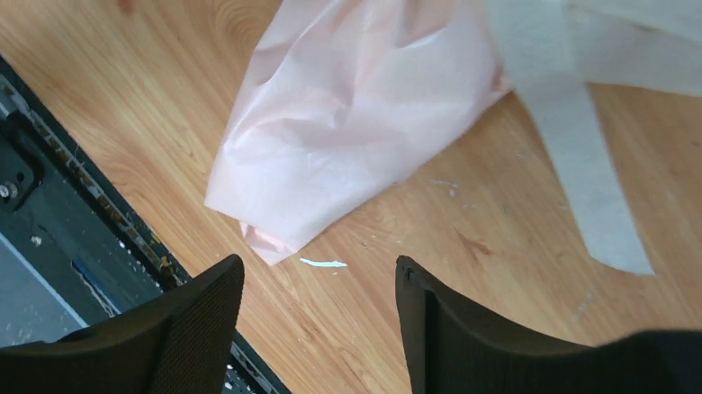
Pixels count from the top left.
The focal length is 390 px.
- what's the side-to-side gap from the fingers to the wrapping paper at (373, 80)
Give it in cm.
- Right 2.2 cm.
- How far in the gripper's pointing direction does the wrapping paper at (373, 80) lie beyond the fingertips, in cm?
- Roughly 6.3 cm.
